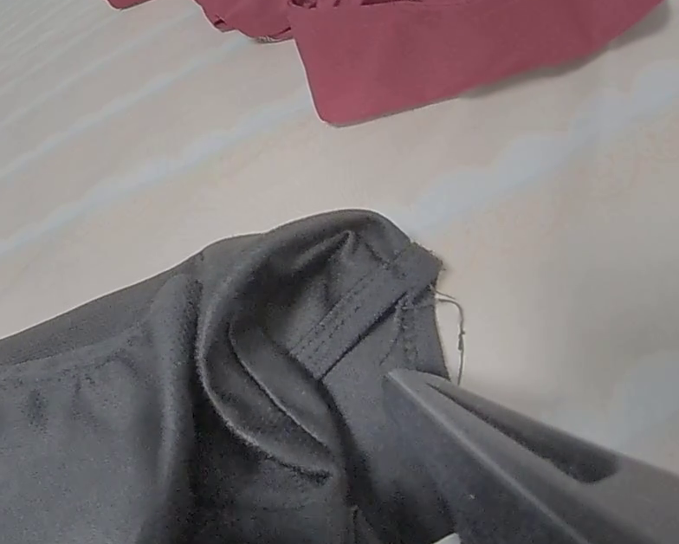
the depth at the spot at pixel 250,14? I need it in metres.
0.206 metres
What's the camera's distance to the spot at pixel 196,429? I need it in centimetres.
11.6 centimetres
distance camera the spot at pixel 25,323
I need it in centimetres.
16.8 centimetres
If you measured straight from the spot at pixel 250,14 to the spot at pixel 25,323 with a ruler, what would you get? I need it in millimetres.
191 millimetres
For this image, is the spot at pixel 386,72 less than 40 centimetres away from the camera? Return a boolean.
true
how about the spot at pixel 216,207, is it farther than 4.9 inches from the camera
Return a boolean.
true
